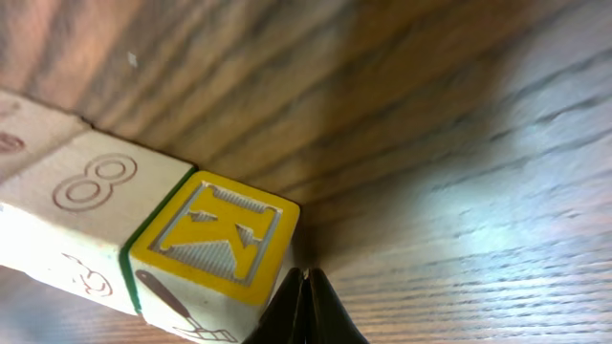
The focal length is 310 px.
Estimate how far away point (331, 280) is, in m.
0.100
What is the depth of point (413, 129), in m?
0.063
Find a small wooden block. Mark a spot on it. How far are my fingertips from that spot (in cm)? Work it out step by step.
Where the fingertips would meet: pixel (302, 284), depth ≈ 9.5 cm
Small wooden block: pixel (207, 252), depth ≈ 6.7 cm
Forward = object depth - fingertip depth = 6.7 - 9.5 = -2.8 cm
Right of the fingertips ≈ -2.1 cm
Down from the fingertips ≈ -1.7 cm
Straight-line distance = √(forward² + right² + down²) = √((-2.8)² + (-2.1)² + (-1.7)²) = 3.9 cm
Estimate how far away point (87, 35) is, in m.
0.068
